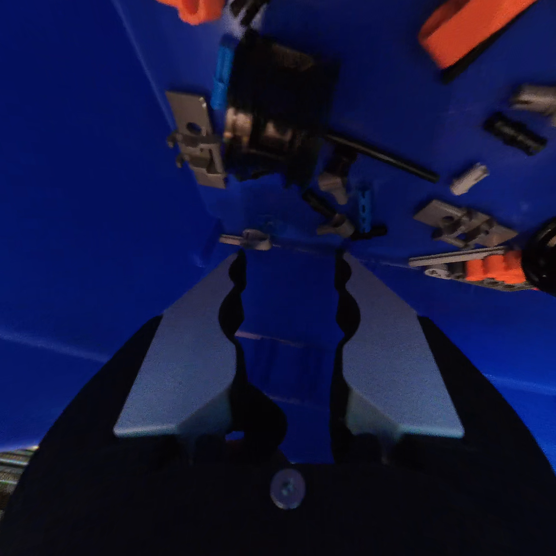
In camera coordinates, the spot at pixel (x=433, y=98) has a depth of 7.5 centimeters.
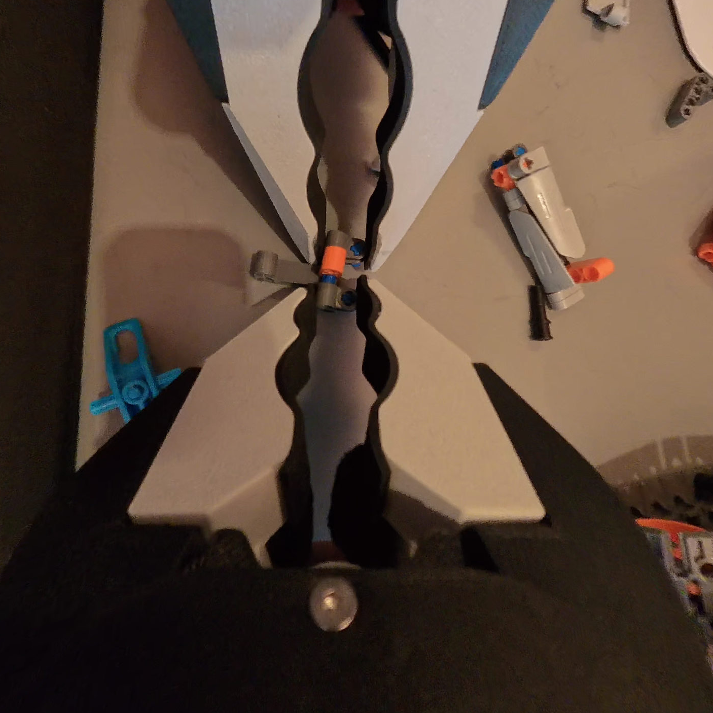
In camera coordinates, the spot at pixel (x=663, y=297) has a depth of 20.0 centimeters.
